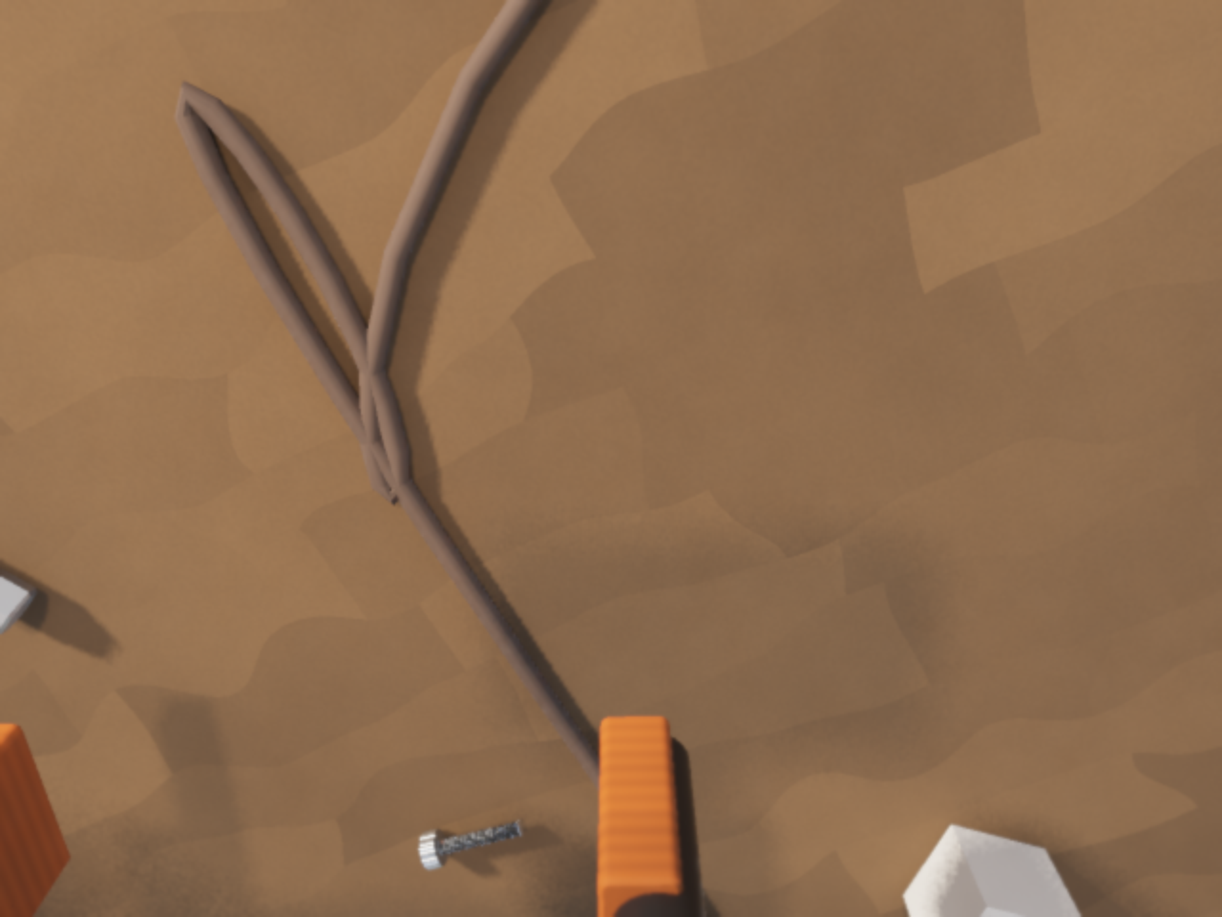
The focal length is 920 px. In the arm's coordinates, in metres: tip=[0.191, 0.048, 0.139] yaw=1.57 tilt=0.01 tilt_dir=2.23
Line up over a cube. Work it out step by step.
Cube: at (988, 879)
Spot straight below the gripper: (395, 599)
Error right in the picture ≈ 0.109 m
Error up in the picture ≈ -0.056 m
Picture right, in the arm's axes = (cos(yaw), sin(yaw)) = (cos(1.57), sin(1.57)) = (0.001, 1.000)
Picture up, in the arm's axes = (-sin(yaw), cos(yaw)) = (-1.000, 0.001)
Move = error right × picture right + error up × picture up = 0.109 × (0.001, 1.000) + (-0.056) × (-1.000, 0.001) = (0.056, 0.109) m
New position = tip + move = (0.191, 0.048) + (0.056, 0.109) = (0.247, 0.157) m
Length of the move = √(0.056² + 0.109²) = 0.123 m
Lined up already (within 0.02 m)? 0.123 ≥ 0.02, so no
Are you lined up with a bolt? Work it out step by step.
Bolt: at (443, 847)
Spot straight below the gripper: (395, 599)
Error right in the picture ≈ 0.004 m
Error up in the picture ≈ -0.055 m
Picture right, in the arm's axes = (cos(yaw), sin(yaw)) = (cos(1.57), sin(1.57)) = (0.001, 1.000)
Picture up, in the arm's axes = (-sin(yaw), cos(yaw)) = (-1.000, 0.001)
Move = error right × picture right + error up × picture up = 0.004 × (0.001, 1.000) + (-0.055) × (-1.000, 0.001) = (0.055, 0.004) m
New position = tip + move = (0.191, 0.048) + (0.055, 0.004) = (0.246, 0.052) m
Length of the move = √(0.055² + 0.004²) = 0.055 m
Lined up (within 0.02 m)? 0.055 ≥ 0.02, so no
